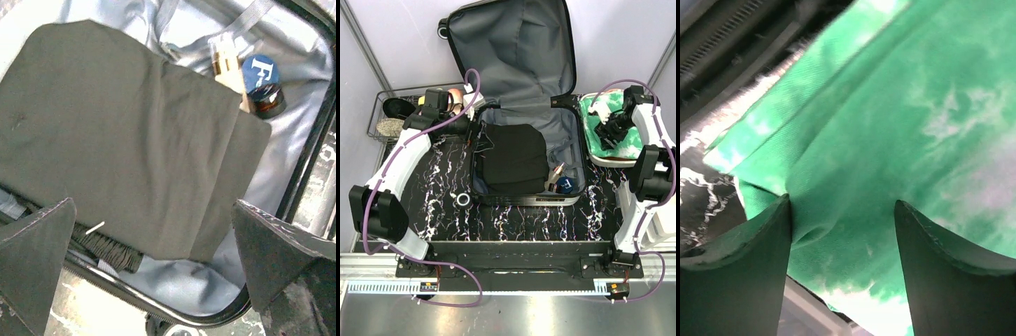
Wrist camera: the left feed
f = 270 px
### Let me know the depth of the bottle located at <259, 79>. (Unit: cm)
40.6 centimeters

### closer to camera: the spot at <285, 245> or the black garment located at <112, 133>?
the spot at <285, 245>

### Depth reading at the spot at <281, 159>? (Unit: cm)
34.4 centimeters

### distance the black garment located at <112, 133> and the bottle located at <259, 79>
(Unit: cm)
23.7 centimeters

